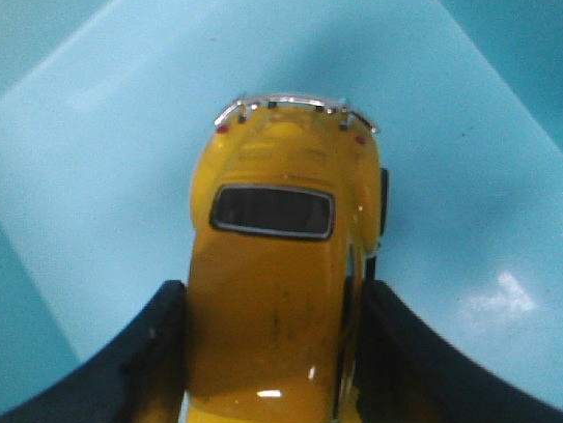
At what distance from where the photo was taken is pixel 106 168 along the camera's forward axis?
235mm

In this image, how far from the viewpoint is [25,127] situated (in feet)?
0.801

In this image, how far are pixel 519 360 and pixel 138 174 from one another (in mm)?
176

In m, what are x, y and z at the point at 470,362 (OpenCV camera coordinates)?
(0.029, 0.023, 0.081)

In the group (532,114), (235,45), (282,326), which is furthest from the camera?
(235,45)

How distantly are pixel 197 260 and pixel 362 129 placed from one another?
51 millimetres

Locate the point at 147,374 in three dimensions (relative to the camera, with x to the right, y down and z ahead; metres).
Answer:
(-0.020, 0.024, 0.076)

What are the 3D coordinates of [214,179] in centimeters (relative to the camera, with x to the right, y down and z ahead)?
(-1.5, -0.7, 11.5)

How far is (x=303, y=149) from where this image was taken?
4.37 inches

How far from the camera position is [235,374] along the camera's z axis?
0.102m

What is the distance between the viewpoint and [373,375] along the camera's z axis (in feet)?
0.322

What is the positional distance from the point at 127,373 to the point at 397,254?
0.151 metres

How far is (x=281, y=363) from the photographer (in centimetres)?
10.1

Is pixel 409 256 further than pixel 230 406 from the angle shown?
Yes

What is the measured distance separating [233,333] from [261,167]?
0.115ft

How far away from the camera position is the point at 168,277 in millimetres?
230

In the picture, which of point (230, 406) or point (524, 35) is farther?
point (524, 35)

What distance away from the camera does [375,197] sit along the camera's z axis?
117 mm

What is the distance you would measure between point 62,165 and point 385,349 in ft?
0.651

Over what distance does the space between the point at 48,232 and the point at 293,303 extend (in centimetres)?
18.1

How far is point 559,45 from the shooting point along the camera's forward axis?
0.150m

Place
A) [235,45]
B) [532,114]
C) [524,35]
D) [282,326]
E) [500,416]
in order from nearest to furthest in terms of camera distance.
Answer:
[500,416] → [282,326] → [524,35] → [532,114] → [235,45]

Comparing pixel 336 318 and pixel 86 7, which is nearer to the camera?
pixel 336 318
